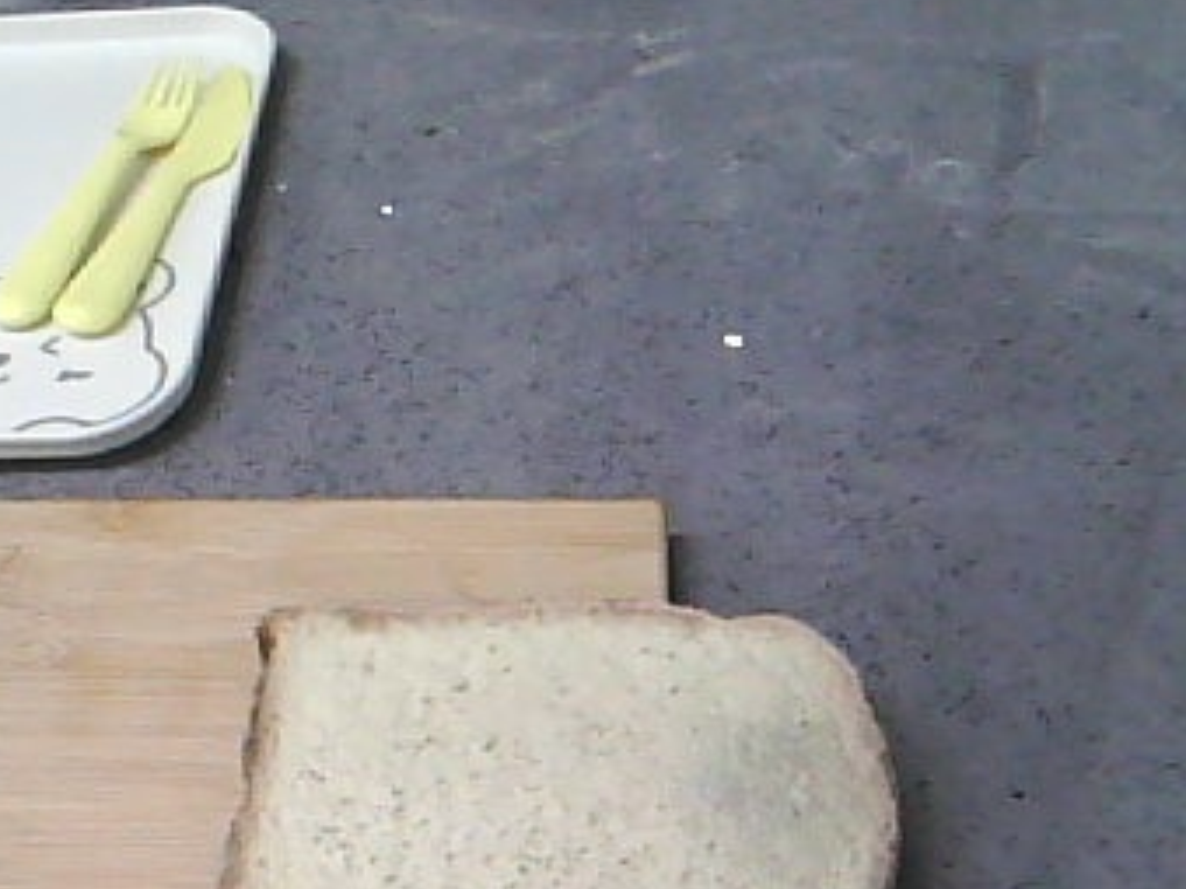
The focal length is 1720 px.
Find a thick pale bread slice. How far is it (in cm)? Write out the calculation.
Pixel: (565, 824)
Edges: (233, 829), (898, 820)
Size in pixels = √((898 - 233)² + (829 - 820)²) = 665 px
True size ≈ 13.7 cm
Distance = focal length × true size / size in pixels = 1720 × 13.7 / 665 = 35.4 cm
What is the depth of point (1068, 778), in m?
0.393
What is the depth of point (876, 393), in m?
0.494
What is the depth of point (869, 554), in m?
0.450
